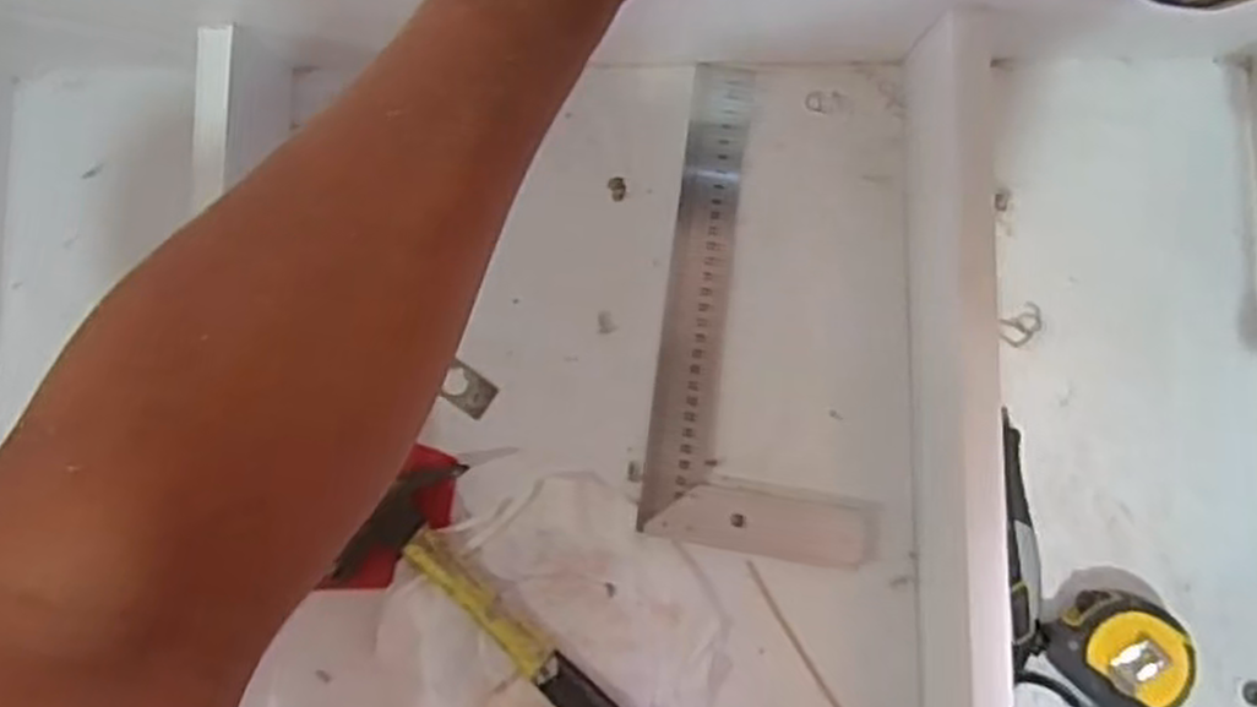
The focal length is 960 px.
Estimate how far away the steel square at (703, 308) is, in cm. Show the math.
Edges: (754, 73), (697, 545)
True span ≈ 30.0 cm
Span in the image = √((754 - 697)² + (545 - 73)²) = 475 px
Depth = focal length × true span / span in the image = 960 × 30.0 / 475 = 60.6 cm
